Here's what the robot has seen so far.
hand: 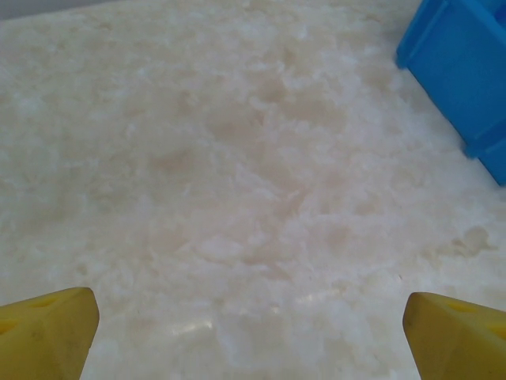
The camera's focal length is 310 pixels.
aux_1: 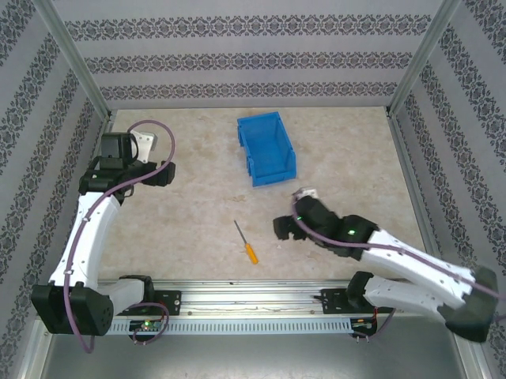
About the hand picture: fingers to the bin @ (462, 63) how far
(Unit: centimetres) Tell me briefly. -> 34.9 centimetres in a straight line.
